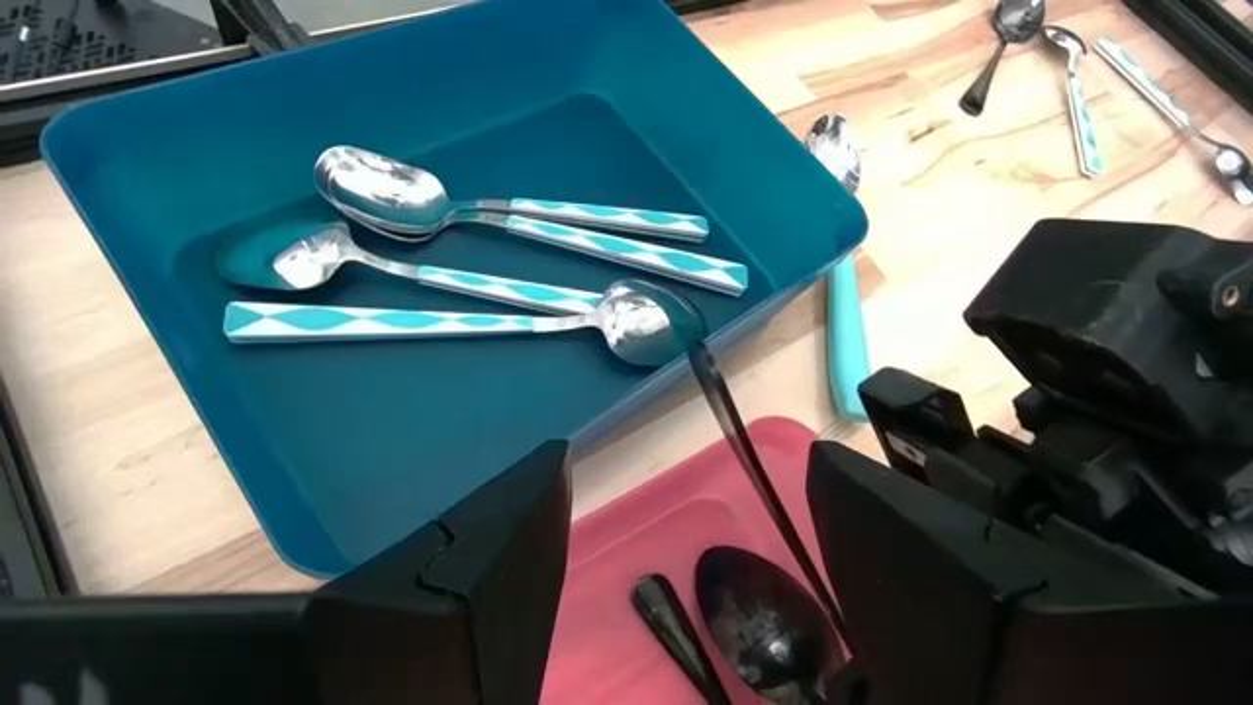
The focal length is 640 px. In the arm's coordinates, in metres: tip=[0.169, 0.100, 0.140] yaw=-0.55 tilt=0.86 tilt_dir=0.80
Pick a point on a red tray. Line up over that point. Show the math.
Red tray: pixel (694, 510)
Going straight down, the gripper lands at: (560, 591)
Offset right in the image ≈ 0.055 m
Offset up in the image ≈ 0.035 m
Image right, in the arm's axes = (cos(yaw), sin(yaw)) = (cos(-0.55), sin(-0.55)) = (0.853, -0.523)
Image up, in the arm's axes = (-sin(yaw), cos(yaw)) = (0.523, 0.853)
Move = offset right × image right + offset up × image up = 0.055 × (0.853, -0.523) + 0.035 × (0.523, 0.853) = (0.065, 0.001) m
New position = tip + move = (0.169, 0.100) + (0.065, 0.001) = (0.234, 0.101) m
Distance to move = √(0.065² + 0.001²) = 0.065 m
Lined up to begin with (within 0.02 m)? 0.065 ≥ 0.02, so no
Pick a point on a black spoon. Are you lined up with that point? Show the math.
Black spoon: pixel (768, 623)
Going straight down, the gripper lands at: (560, 591)
Offset right in the image ≈ 0.077 m
Offset up in the image ≈ -0.010 m
Image right, in the arm's axes = (cos(yaw), sin(yaw)) = (cos(-0.55), sin(-0.55)) = (0.853, -0.523)
Image up, in the arm's axes = (-sin(yaw), cos(yaw)) = (0.523, 0.853)
Move = offset right × image right + offset up × image up = 0.077 × (0.853, -0.523) + (-0.010) × (0.523, 0.853) = (0.060, -0.049) m
New position = tip + move = (0.169, 0.100) + (0.060, -0.049) = (0.229, 0.051) m
Distance to move = √(0.060² + (-0.049)²) = 0.077 m
Lined up (within 0.02 m)? 0.077 ≥ 0.02, so no
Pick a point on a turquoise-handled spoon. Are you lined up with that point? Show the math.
Turquoise-handled spoon: pixel (288, 257)
Going straight down, the gripper lands at: (560, 591)
Offset right in the image ≈ -0.123 m
Offset up in the image ≈ 0.125 m
Image right, in the arm's axes = (cos(yaw), sin(yaw)) = (cos(-0.55), sin(-0.55)) = (0.853, -0.523)
Image up, in the arm's axes = (-sin(yaw), cos(yaw)) = (0.523, 0.853)
Move = offset right × image right + offset up × image up = -0.123 × (0.853, -0.523) + 0.125 × (0.523, 0.853) = (-0.040, 0.171) m
New position = tip + move = (0.169, 0.100) + (-0.040, 0.171) = (0.129, 0.271) m
Distance to move = √((-0.040)² + 0.171²) = 0.176 m
Lined up (within 0.02 m)? 0.176 ≥ 0.02, so no
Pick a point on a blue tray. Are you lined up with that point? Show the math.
Blue tray: pixel (551, 98)
Going straight down, the gripper lands at: (560, 591)
Offset right in the image ≈ -0.021 m
Offset up in the image ≈ 0.254 m
Image right, in the arm's axes = (cos(yaw), sin(yaw)) = (cos(-0.55), sin(-0.55)) = (0.853, -0.523)
Image up, in the arm's axes = (-sin(yaw), cos(yaw)) = (0.523, 0.853)
Move = offset right × image right + offset up × image up = -0.021 × (0.853, -0.523) + 0.254 × (0.523, 0.853) = (0.115, 0.228) m
New position = tip + move = (0.169, 0.100) + (0.115, 0.228) = (0.284, 0.328) m
Distance to move = √(0.115² + 0.228²) = 0.255 m
Lined up (within 0.02 m)? 0.255 ≥ 0.02, so no
